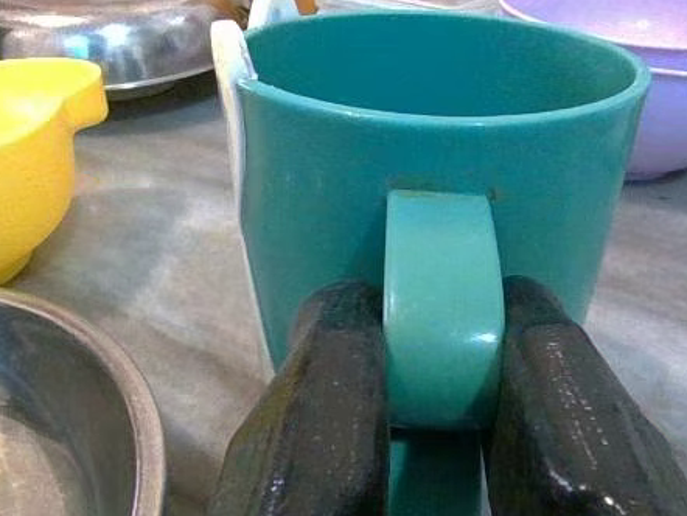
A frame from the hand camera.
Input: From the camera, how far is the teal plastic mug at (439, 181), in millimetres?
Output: 96 millimetres
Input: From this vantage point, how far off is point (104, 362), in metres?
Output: 0.151 metres
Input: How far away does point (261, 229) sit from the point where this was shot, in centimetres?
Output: 12.1 centimetres
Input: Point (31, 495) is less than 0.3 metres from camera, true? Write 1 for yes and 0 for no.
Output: 1
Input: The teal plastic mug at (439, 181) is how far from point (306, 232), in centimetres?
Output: 2.7 centimetres
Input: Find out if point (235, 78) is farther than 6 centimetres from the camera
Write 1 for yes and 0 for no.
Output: 1
